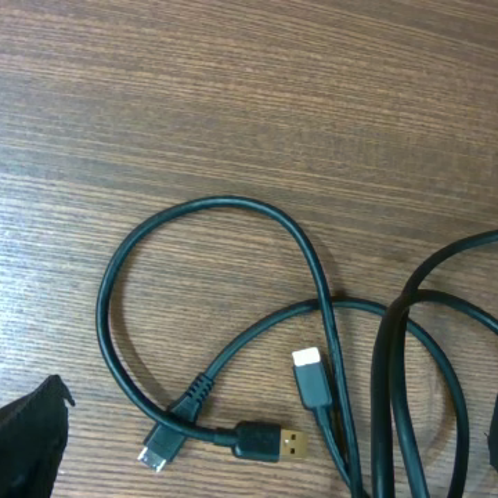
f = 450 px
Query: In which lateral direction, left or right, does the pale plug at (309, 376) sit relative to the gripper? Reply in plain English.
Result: Right, that's it.
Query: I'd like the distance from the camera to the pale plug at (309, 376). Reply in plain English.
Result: Around 20.5cm.
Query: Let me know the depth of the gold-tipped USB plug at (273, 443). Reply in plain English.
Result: It's about 19.3cm away.
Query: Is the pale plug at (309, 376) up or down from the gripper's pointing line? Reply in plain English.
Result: It's down in the gripper's frame.
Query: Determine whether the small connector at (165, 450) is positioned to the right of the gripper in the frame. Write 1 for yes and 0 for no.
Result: 0
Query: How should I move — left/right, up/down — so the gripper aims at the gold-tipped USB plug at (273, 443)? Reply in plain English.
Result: Translate 0.6cm to the left and 8.6cm down.
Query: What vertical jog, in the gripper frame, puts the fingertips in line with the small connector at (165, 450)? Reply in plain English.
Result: Offset is 8.9cm down.
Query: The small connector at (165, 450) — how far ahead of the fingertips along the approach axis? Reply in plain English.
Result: The small connector at (165, 450): 6.7cm.
